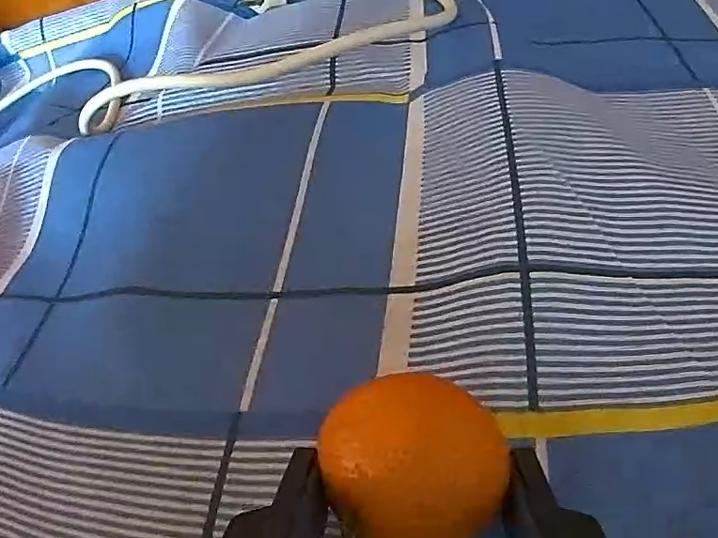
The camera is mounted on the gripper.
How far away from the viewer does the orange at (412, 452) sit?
From the lens, the orange at (412, 452) is about 9.9 centimeters away.
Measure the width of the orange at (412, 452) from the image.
For the orange at (412, 452), the width is 3.6 centimeters.
